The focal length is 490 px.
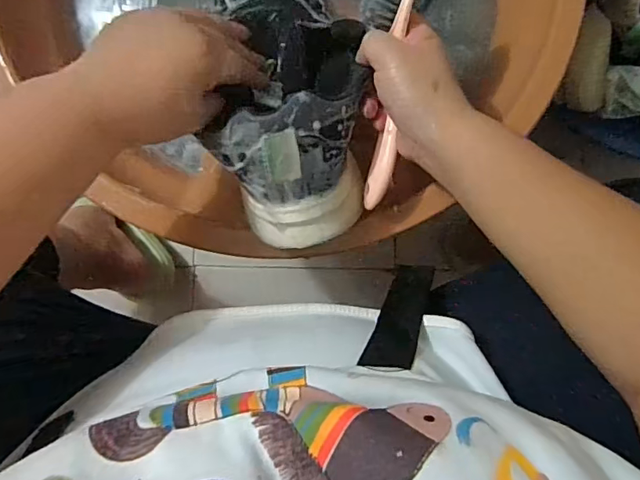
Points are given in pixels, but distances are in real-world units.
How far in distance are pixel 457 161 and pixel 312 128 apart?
0.094 metres

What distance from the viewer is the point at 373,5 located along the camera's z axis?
0.323 metres

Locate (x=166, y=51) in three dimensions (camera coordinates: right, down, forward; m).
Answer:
(-0.087, -0.111, 0.293)

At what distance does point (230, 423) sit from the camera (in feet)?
0.698

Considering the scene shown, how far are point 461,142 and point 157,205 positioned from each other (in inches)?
9.53

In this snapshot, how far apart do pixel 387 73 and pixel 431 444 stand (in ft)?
0.709

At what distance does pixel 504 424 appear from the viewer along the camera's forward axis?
0.216 m

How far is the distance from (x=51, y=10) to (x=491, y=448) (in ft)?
1.593

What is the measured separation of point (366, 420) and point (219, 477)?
0.193 ft

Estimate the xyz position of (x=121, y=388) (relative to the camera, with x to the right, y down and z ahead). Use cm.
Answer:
(-11.1, 8.4, 31.1)

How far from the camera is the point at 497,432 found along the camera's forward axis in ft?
0.686

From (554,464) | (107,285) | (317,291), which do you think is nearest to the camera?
(554,464)

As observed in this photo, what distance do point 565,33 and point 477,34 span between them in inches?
4.12

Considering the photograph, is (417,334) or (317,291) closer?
(417,334)

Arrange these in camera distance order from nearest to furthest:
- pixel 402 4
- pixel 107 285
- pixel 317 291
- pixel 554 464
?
pixel 554 464
pixel 402 4
pixel 107 285
pixel 317 291

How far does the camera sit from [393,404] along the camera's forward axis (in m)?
0.222

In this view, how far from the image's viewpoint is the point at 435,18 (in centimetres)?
45.4

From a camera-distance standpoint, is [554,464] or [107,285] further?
[107,285]

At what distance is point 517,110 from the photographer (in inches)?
14.77

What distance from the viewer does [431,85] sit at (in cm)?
29.3

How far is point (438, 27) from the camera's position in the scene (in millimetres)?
454

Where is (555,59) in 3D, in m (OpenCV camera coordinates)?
(0.190, -0.145, 0.364)
